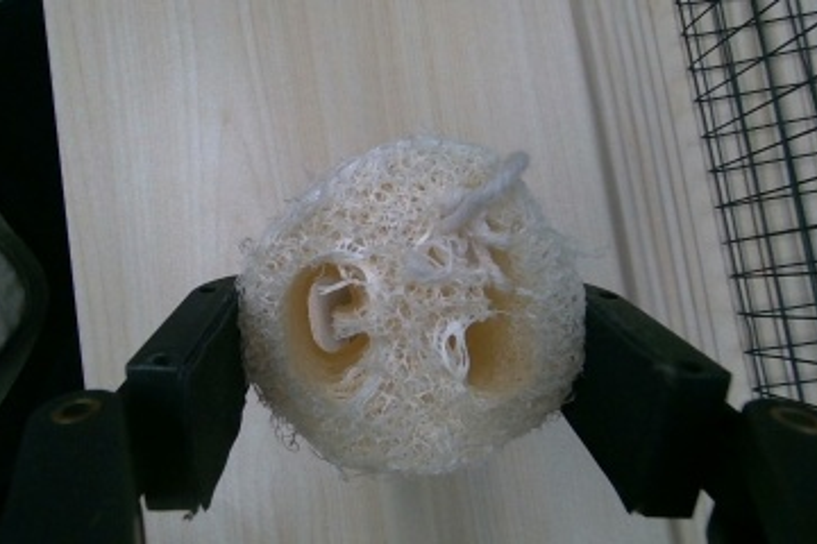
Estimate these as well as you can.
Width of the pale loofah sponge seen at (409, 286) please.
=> I'd estimate 5.3 centimetres.
